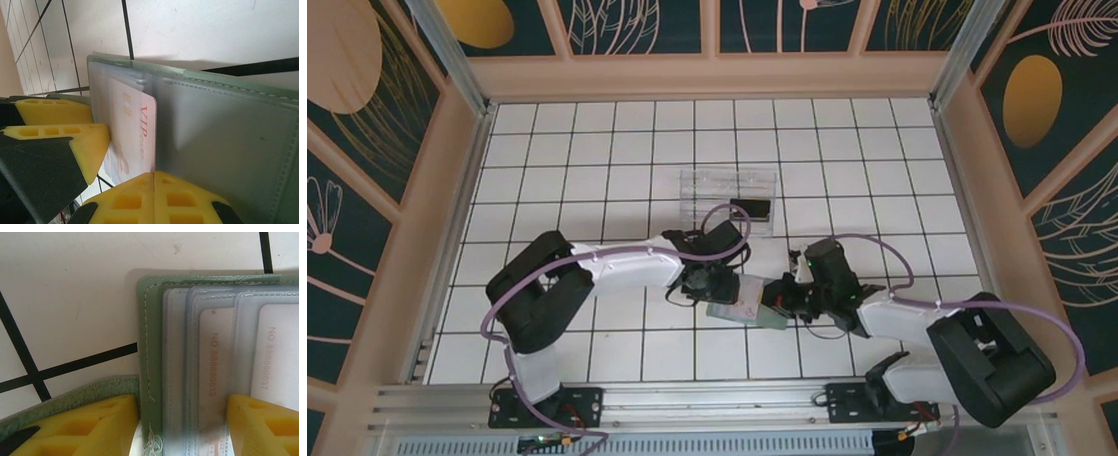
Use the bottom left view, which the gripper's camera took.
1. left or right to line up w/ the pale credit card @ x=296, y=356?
right
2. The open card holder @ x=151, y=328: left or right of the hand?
left
